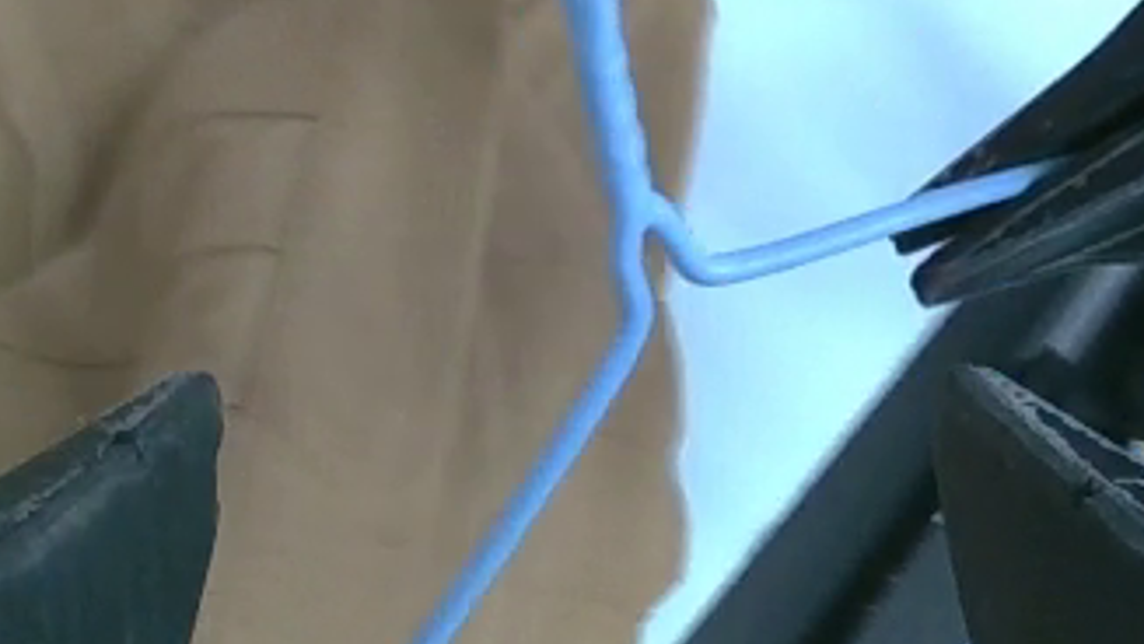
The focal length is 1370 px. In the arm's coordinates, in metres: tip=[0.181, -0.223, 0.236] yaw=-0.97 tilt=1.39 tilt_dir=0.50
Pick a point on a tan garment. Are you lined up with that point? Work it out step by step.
Tan garment: at (250, 127)
Going straight down, the gripper lands at: (294, 610)
Offset right in the picture ≈ -0.013 m
Offset up in the picture ≈ 0.108 m
Picture right, in the arm's axes = (cos(yaw), sin(yaw)) = (cos(-0.97), sin(-0.97)) = (0.565, -0.825)
Picture up, in the arm's axes = (-sin(yaw), cos(yaw)) = (0.825, 0.565)
Move = offset right * picture right + offset up * picture up = -0.013 * (0.565, -0.825) + 0.108 * (0.825, 0.565) = (0.082, 0.072) m
Target = tip + move = (0.181, -0.223) + (0.082, 0.072) = (0.263, -0.151) m
Length of the move = sqrt(0.082^2 + 0.072^2) = 0.109 m
Lined up (within 0.02 m)? 0.109 >= 0.02, so no
